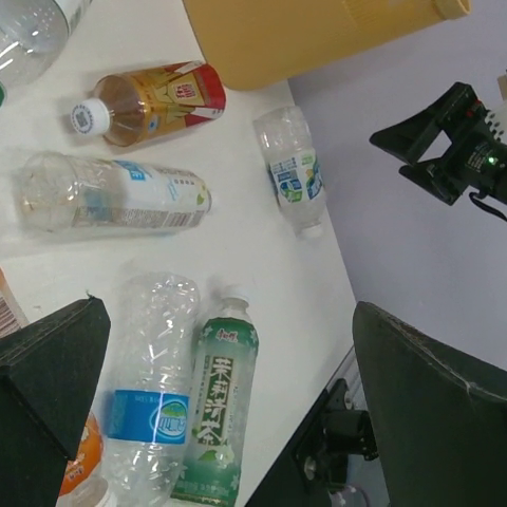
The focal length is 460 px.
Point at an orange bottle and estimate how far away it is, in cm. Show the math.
Pixel: (151, 102)
Edge pixels: (137, 71), (157, 136)
Span in pixels = sqrt((157 - 137)^2 + (136 - 71)^2) = 68 px
Actual span ≈ 6.0 cm
Distance from the camera = focal length * actual span / span in pixels = 460 * 6.0 / 68 = 40.6 cm
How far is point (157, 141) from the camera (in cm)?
50.4
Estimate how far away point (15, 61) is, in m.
0.381
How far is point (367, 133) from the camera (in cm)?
82.6
